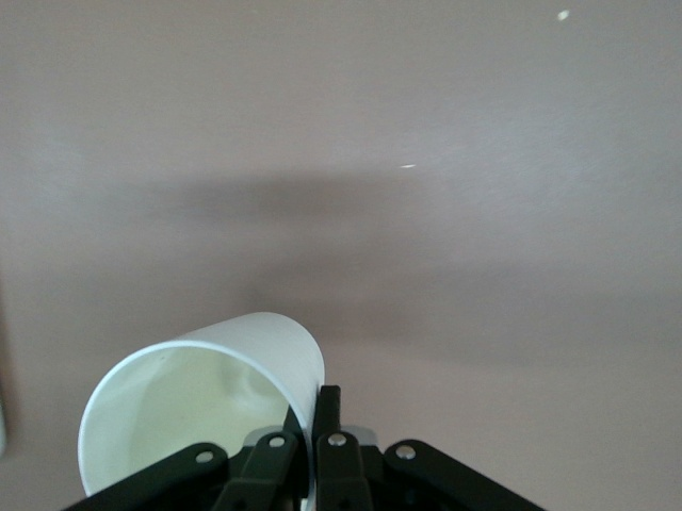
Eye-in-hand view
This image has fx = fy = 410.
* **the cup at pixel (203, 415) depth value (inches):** 7.2
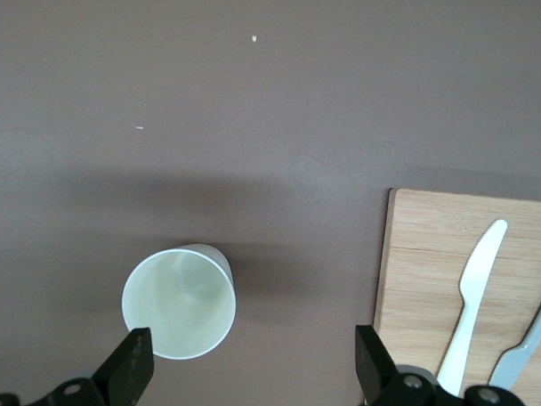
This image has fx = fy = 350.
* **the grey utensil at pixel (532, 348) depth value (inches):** 11.9
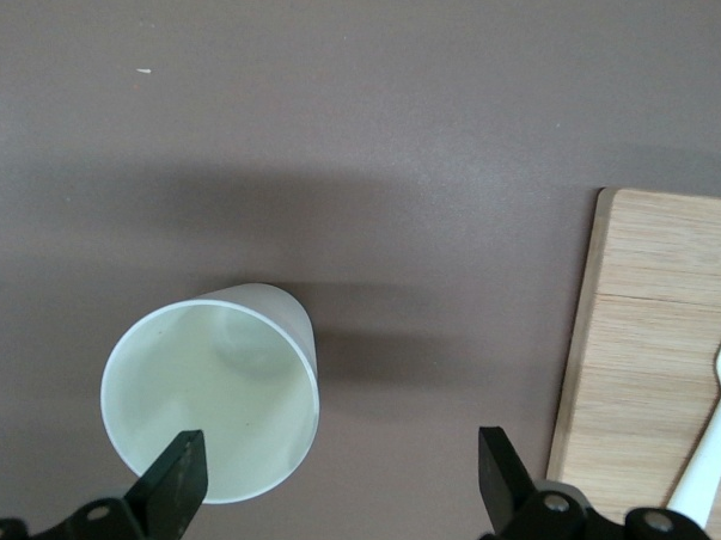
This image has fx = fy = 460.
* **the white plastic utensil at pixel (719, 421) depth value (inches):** 9.0
